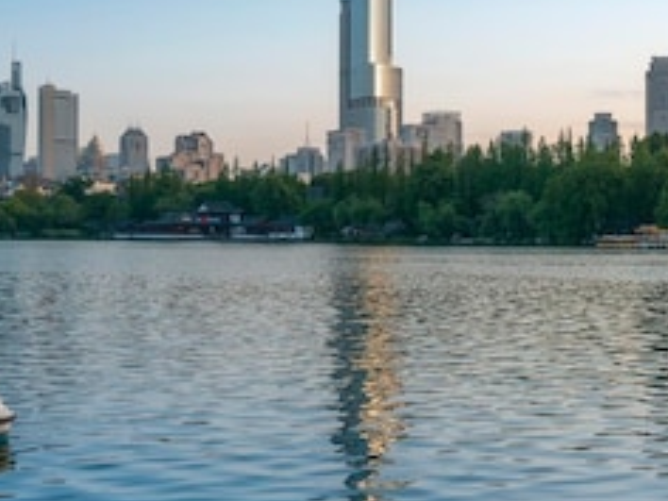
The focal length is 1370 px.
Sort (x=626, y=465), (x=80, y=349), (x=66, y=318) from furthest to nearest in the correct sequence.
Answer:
(x=66, y=318) > (x=80, y=349) > (x=626, y=465)

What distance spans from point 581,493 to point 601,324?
1369 inches

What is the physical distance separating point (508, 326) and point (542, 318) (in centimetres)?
487

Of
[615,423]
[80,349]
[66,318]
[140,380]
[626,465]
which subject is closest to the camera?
[626,465]

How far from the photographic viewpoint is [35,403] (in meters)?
32.5

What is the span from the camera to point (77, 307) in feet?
224

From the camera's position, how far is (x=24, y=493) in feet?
71.0

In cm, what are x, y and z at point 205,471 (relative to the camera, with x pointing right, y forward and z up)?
(-212, 2317, -367)

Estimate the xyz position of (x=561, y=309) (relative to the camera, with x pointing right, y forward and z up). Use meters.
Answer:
(10.58, 63.15, -2.78)

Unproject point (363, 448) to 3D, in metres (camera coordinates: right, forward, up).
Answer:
(0.56, 25.37, -3.65)

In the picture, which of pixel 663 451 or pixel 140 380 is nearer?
pixel 663 451

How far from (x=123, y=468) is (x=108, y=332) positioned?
29423 mm

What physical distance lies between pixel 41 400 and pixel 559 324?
26.8 metres

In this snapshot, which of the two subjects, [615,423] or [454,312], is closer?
[615,423]

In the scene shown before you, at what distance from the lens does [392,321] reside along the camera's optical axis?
57681mm

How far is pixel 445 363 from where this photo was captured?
40234 millimetres

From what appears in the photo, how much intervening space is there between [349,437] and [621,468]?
602 cm

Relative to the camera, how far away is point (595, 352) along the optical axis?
43089 millimetres

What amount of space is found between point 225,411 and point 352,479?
861cm

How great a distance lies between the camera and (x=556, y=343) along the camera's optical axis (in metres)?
46.0

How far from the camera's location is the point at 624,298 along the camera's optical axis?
7241cm

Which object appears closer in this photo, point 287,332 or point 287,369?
point 287,369

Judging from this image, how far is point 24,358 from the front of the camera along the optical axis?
43228 mm
